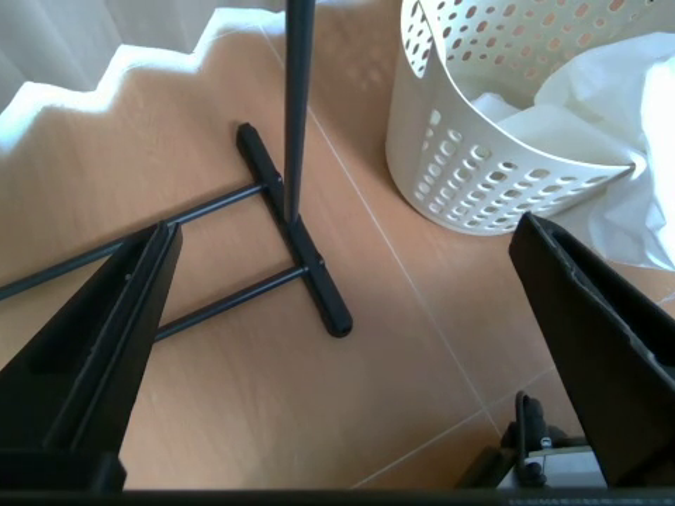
The distance between the lens and the spot at <224, 76> is 0.868 m.
The spot at <551, 113> has a depth from the camera of 0.642 m.
The spot at <68, 73> appears at a camera distance of 0.738 m.
The distance from the camera to the spot at <276, 336> is 0.720 m.
Depth-wise, of the spot at <502, 416> and the spot at <293, 144>, the nearer is the spot at <293, 144>.
